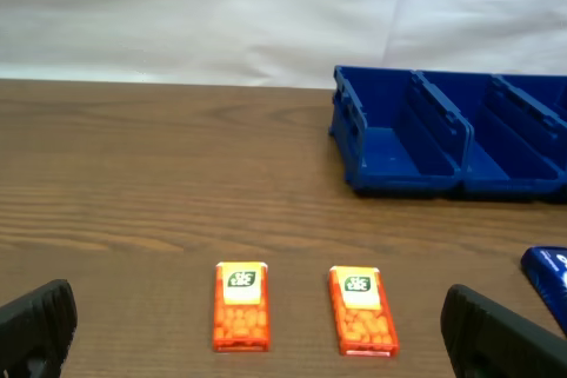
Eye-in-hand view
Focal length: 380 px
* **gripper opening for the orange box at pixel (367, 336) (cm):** 3.9
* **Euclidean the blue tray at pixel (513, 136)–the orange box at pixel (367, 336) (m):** 0.305
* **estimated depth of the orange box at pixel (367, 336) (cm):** 24.9
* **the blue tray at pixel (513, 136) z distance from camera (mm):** 415
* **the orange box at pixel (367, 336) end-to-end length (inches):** 2.4
